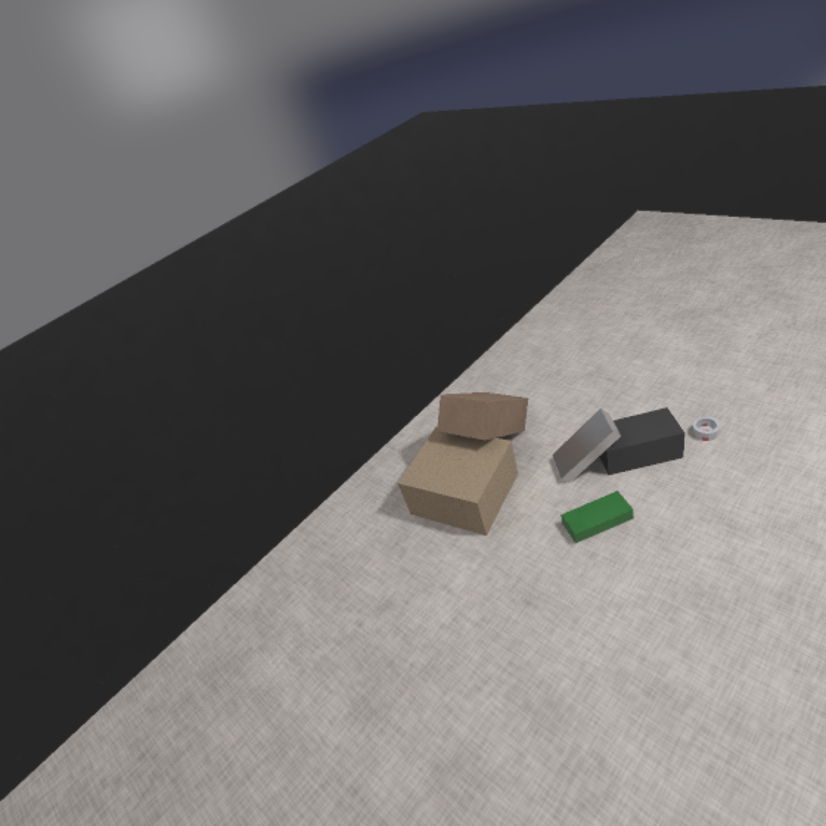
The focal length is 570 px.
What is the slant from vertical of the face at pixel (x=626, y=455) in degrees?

1 deg

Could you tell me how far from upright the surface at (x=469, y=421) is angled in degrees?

38 deg

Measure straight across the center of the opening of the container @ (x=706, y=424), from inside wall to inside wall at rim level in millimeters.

22 mm

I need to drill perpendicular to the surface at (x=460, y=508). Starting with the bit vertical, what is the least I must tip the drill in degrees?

90 deg

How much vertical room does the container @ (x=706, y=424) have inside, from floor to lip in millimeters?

11 mm

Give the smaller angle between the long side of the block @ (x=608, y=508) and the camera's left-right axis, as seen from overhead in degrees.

17 deg

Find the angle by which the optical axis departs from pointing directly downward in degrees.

52 deg

